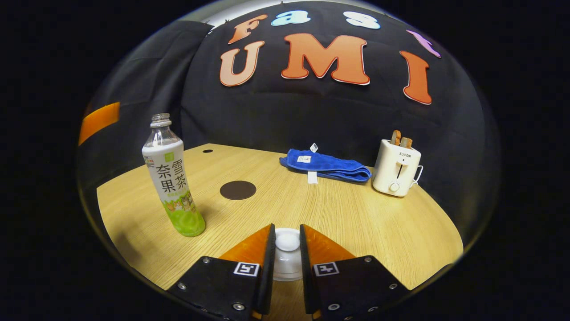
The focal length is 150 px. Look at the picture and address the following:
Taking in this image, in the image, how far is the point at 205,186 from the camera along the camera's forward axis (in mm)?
343

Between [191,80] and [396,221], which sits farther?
[191,80]

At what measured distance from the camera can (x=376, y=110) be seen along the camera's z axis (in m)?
0.429

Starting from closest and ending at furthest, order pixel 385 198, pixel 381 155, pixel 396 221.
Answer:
1. pixel 396 221
2. pixel 385 198
3. pixel 381 155

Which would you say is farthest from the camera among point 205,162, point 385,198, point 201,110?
point 201,110

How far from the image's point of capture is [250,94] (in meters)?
0.588

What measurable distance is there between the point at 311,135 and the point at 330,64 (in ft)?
1.187

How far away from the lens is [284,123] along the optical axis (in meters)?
0.600

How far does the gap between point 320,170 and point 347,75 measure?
1.408 feet

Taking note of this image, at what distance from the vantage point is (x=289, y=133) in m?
0.614

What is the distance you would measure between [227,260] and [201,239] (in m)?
0.163

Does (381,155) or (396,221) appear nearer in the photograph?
(396,221)

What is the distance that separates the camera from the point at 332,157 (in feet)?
1.852

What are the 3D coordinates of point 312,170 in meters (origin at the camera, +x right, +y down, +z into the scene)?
(0.089, 0.023, 0.475)

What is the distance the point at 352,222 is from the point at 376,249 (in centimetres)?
8.9

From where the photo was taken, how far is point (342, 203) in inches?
12.27

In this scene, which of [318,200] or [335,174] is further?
[335,174]

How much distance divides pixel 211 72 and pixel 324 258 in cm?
101.1

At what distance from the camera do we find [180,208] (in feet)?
0.474

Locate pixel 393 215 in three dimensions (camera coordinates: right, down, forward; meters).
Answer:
(0.254, 0.138, 0.245)

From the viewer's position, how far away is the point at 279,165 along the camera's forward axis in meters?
0.532

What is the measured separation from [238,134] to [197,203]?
518mm

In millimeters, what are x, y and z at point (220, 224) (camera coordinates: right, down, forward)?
(-120, 127, 220)
